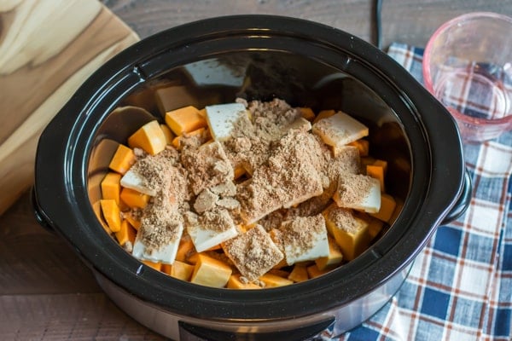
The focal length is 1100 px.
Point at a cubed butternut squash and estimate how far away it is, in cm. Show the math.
Pixel: (211, 272)
Edge pixels: (194, 268), (229, 276)
Span in pixels = √((229 - 194)² + (276 - 268)²) = 36 px
Physical span ≈ 2.8 cm
Distance from the camera = focal length × physical span / span in pixels = 1100 × 2.8 / 36 = 85.6 cm
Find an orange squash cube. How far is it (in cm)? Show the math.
Pixel: (185, 120)
Edge pixels: (165, 120), (205, 119)
Span in pixels = √((205 - 165)² + (120 - 119)²) = 40 px
Physical span ≈ 3.4 cm
Distance from the camera = focal length × physical span / span in pixels = 1100 × 3.4 / 40 = 93.5 cm
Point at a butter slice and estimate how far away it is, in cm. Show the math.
Pixel: (340, 130)
Edge pixels: (312, 129), (367, 130)
Span in pixels = √((367 - 312)² + (130 - 129)²) = 55 px
Physical span ≈ 4.7 cm
Distance from the camera = focal length × physical span / span in pixels = 1100 × 4.7 / 55 = 94.0 cm
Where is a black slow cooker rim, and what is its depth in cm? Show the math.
Pixel: (243, 298)
Edge pixels: (38, 179), (462, 179)
Span in pixels = 462 - 38 = 424 px
Physical span ≈ 32.7 cm
Distance from the camera = focal length × physical span / span in pixels = 1100 × 32.7 / 424 = 84.8 cm
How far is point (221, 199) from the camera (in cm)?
90.4
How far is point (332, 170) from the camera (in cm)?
91.8
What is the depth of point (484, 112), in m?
1.08
